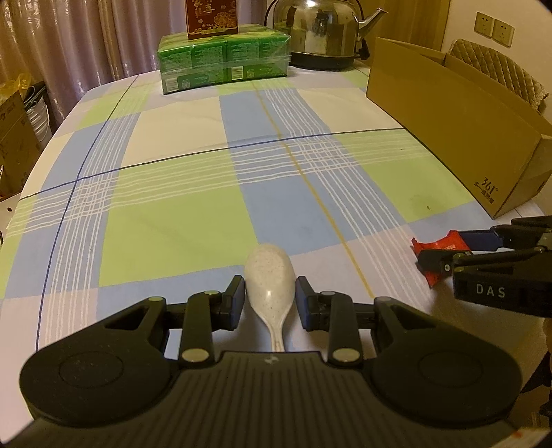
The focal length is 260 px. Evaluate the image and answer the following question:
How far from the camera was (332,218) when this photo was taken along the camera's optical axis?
0.780 ft

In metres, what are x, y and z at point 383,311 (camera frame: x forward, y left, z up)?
(0.084, -0.041, -0.033)

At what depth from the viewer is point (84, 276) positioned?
0.186 m

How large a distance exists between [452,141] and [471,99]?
7.1 centimetres

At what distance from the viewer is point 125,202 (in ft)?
0.813

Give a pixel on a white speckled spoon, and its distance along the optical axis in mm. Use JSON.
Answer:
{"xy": [271, 279], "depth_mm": 154}

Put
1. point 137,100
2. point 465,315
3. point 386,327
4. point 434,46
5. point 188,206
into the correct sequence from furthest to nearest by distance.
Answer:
point 434,46 > point 137,100 > point 188,206 > point 465,315 > point 386,327

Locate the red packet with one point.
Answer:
[440,246]

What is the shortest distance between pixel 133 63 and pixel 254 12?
2.431 feet

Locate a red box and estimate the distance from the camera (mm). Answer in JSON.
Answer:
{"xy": [212, 15], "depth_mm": 383}

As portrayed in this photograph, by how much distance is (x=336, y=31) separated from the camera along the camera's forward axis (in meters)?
0.483

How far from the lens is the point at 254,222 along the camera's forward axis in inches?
9.17

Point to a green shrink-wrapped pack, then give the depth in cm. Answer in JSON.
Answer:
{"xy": [222, 63], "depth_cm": 42.5}

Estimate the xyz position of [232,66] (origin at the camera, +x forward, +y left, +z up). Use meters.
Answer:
(0.437, 0.079, 0.304)

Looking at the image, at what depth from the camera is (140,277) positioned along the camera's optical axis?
191 mm

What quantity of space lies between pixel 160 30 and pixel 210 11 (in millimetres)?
1031

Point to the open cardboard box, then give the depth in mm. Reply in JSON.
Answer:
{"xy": [459, 114], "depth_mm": 248}

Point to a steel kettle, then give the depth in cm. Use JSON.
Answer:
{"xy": [322, 31], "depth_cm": 48.2}

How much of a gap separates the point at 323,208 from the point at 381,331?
175mm

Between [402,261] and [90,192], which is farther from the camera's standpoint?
[90,192]

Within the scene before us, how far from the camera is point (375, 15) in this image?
0.447 metres

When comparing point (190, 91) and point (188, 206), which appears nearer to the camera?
point (188, 206)

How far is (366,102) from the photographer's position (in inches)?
16.73
